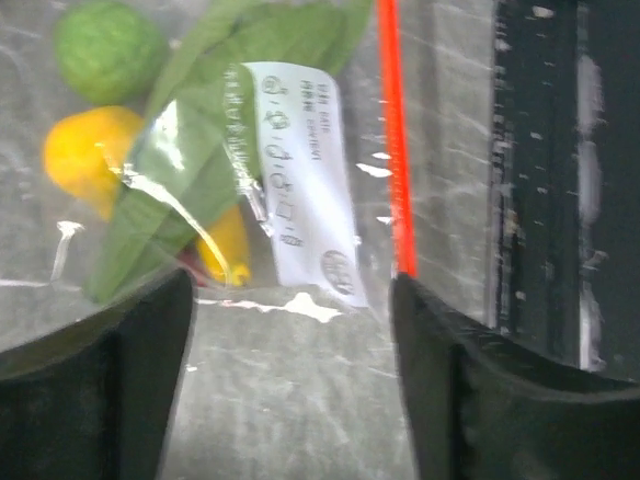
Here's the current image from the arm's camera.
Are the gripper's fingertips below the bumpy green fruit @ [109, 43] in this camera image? Yes.
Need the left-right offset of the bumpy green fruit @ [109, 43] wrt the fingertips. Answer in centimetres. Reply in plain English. Probably 12.7 cm to the left.
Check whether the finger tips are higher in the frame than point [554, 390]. Yes.
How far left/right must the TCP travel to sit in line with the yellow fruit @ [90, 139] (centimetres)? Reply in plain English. That's 12.8 cm to the left.
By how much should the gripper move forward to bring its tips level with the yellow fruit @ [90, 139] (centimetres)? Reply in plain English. 13.8 cm along the approach axis.
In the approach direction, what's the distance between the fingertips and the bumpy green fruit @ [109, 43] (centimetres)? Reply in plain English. I'd say 20.4 cm.
